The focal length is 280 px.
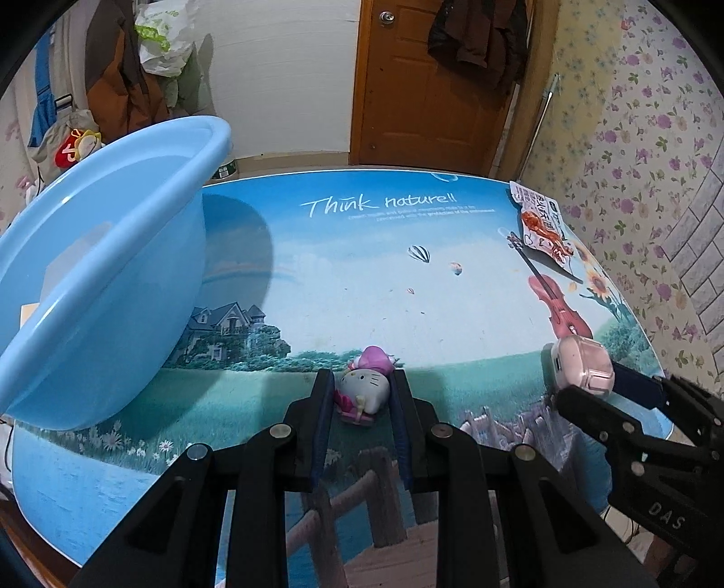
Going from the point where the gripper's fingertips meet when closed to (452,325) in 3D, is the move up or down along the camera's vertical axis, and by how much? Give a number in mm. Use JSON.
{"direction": "up", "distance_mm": 24}

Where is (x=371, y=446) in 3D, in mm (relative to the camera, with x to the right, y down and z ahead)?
(4, 63, 114)

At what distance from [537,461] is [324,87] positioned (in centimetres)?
152.9

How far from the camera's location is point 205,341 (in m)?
0.140

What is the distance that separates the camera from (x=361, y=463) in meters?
0.109

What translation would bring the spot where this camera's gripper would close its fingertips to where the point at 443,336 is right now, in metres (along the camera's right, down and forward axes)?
(0.047, -0.018, 0.024)

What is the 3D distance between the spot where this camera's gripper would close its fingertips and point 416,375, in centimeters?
3.0

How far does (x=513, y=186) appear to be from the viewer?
28.3 centimetres

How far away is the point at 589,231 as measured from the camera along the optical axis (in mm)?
902

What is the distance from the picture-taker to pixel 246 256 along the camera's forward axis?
0.185 m

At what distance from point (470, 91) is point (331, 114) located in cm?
76.7

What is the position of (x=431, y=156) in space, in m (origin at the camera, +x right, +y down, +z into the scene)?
(0.411, -0.878, 1.421)

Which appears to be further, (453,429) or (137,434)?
(137,434)

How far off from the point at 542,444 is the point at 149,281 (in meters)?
0.195

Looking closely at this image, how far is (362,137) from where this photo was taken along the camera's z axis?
130.5 centimetres

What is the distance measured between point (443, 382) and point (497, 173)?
176.8 cm

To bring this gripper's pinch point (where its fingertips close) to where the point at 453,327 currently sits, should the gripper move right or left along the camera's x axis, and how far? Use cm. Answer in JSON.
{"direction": "right", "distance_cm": 5.5}

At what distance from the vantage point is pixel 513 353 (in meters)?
0.150

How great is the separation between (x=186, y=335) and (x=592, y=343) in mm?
245

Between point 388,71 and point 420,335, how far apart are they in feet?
4.769

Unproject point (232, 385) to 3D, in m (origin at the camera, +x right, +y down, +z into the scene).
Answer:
(-0.065, 0.040, 0.126)

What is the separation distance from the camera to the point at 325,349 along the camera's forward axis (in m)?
0.144

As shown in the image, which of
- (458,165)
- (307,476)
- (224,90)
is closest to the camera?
(307,476)

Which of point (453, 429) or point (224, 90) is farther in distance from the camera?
point (224, 90)

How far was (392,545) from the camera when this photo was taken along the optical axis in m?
0.085

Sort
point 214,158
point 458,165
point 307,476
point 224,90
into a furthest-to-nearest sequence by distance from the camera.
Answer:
point 458,165 → point 224,90 → point 214,158 → point 307,476
